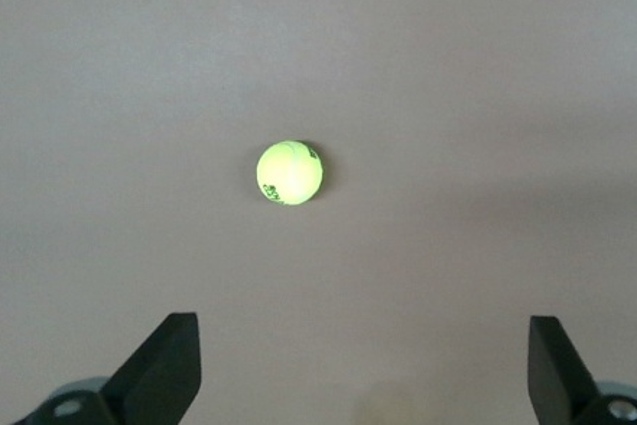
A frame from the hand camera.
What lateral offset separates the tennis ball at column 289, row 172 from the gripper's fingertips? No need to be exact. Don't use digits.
left by one hundred three millimetres
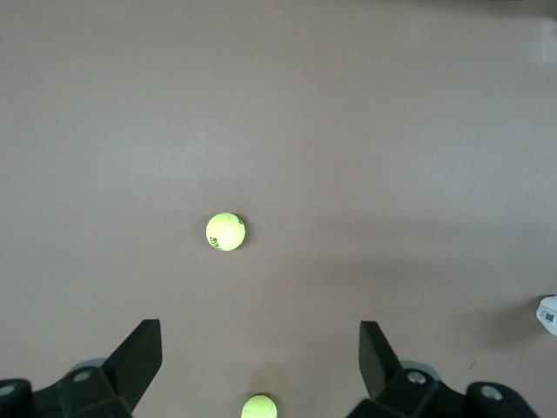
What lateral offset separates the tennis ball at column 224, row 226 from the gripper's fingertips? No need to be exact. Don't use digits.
left by eighty-eight millimetres
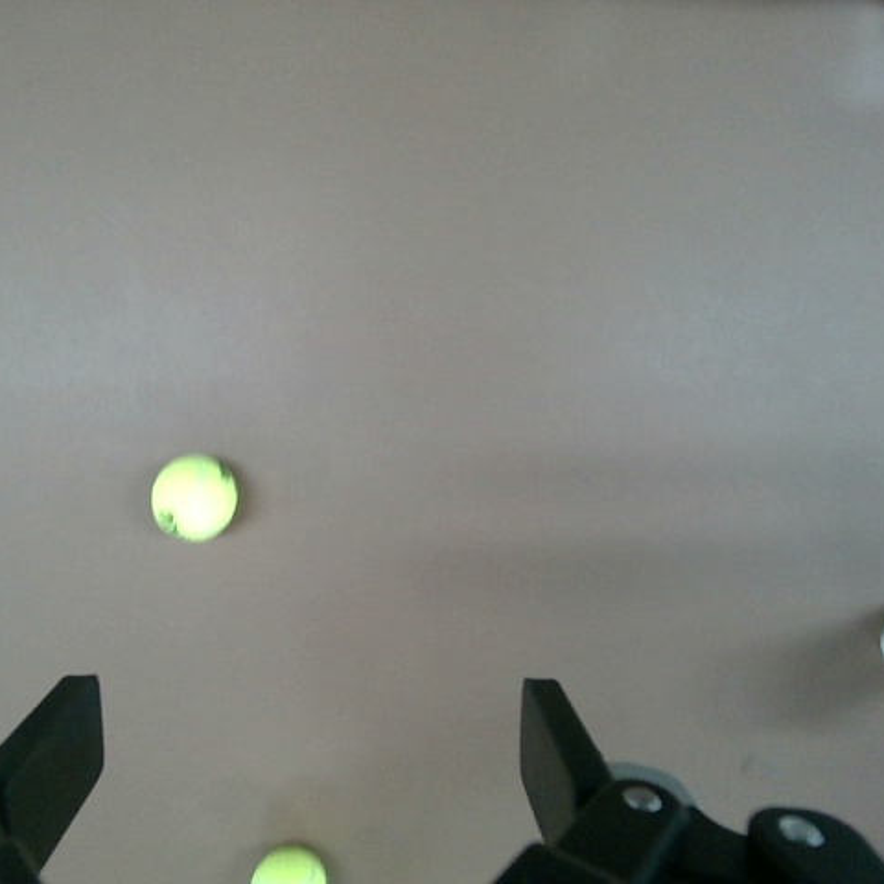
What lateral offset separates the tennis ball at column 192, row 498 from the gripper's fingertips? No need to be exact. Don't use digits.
left by one hundred twenty-one millimetres
